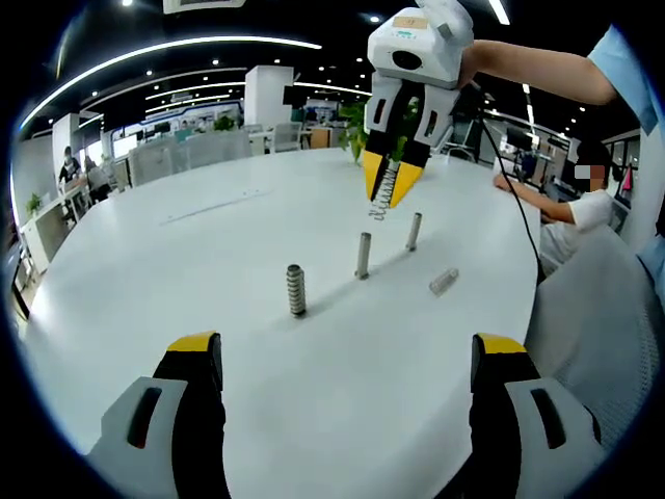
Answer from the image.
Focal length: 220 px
In camera coordinates, the surface at x=200, y=200 has a depth of 468 millimeters.
The surface at x=200, y=200 lies at a distance from the surface at x=189, y=316 of about 391 millimeters.
The camera sees the surface at x=185, y=155 at a depth of 819 millimeters.
